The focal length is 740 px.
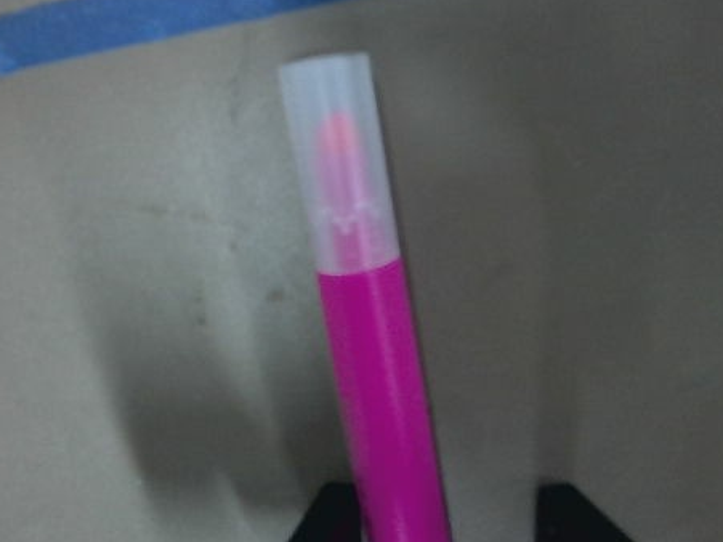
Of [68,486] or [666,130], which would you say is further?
[68,486]

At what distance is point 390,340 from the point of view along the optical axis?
0.131 m

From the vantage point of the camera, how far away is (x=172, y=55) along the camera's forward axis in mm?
133

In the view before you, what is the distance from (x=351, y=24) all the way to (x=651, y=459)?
0.101 meters

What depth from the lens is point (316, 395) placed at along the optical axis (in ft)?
0.478

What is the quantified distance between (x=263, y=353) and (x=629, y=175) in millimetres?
76

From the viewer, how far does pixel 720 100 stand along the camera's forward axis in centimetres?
12.9

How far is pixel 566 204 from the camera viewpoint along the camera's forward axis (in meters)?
0.135

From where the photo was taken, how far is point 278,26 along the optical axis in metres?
0.131

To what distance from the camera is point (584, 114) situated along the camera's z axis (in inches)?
5.17

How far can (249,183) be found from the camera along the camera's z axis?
137 millimetres

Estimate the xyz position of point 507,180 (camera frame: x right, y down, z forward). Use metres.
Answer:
(0.027, -0.017, 0.135)

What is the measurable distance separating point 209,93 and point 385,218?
39 millimetres

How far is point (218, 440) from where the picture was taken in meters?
0.149

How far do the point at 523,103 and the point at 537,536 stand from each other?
0.082m

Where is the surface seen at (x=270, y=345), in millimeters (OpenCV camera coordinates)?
(-18, 14, 144)

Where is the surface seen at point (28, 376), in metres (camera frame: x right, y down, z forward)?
(-0.065, 0.020, 0.148)

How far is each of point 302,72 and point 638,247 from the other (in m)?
0.069

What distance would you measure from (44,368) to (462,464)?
84mm
